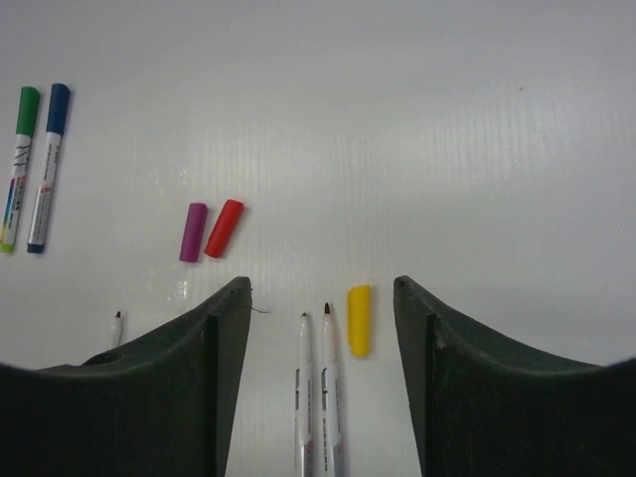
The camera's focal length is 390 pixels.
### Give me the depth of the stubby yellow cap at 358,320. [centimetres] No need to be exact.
23 cm

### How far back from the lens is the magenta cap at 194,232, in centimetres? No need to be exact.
27 cm

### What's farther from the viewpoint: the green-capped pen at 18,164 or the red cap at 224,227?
The green-capped pen

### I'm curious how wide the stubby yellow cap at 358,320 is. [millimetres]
15 mm

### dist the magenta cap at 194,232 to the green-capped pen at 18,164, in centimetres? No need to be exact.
19 cm

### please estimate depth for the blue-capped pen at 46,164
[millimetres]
313 mm

